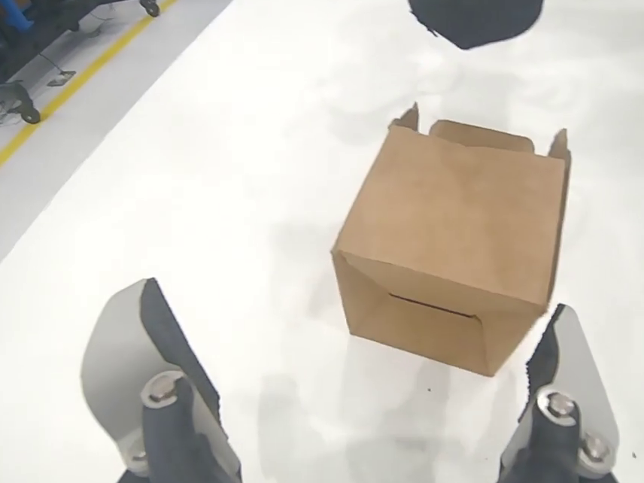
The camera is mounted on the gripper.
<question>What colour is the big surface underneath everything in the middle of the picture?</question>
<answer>The big surface is white.</answer>
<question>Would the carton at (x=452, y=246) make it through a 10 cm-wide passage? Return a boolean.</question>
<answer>true</answer>
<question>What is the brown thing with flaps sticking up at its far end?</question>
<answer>A cardboard box</answer>
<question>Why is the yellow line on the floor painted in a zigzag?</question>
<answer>It isn't a zigzag; the yellow line on the floor is straight.</answer>
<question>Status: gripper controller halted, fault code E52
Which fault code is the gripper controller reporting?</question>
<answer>E52</answer>
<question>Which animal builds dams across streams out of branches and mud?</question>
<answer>Beavers build dams across streams using branches and mud.</answer>
